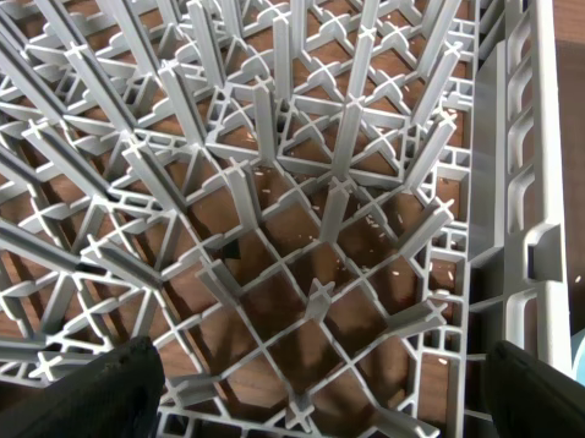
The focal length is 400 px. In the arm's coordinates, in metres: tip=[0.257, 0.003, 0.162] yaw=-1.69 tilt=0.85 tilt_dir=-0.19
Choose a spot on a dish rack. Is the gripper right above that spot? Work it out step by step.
Dish rack: pixel (146, 121)
Spot straight below the gripper: (299, 373)
Error right in the image ~ -0.118 m
Error up in the image ~ 0.172 m
Image right, in the arm's axes = (cos(yaw), sin(yaw)) = (cos(-1.69), sin(-1.69)) = (-0.119, -0.993)
Image up, in the arm's axes = (-sin(yaw), cos(yaw)) = (0.993, -0.119)
Move = error right * image right + error up * image up = -0.118 * (-0.119, -0.993) + 0.172 * (0.993, -0.119) = (0.185, 0.097) m
New position = tip + move = (0.257, 0.003) + (0.185, 0.097) = (0.442, 0.100) m
Length of the move = sqrt(0.185**2 + 0.097**2) = 0.209 m
Lined up (within 0.02 m)? 0.209 >= 0.02, so no
